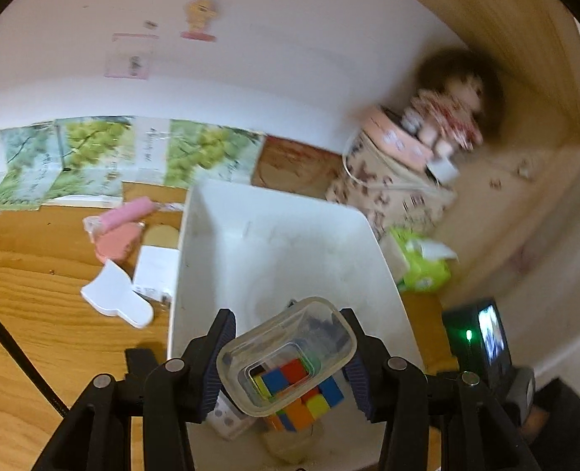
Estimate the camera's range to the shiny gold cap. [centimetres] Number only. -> no shiny gold cap in view
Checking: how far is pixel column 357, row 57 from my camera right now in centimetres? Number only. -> 33.0
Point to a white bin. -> column 282, row 241
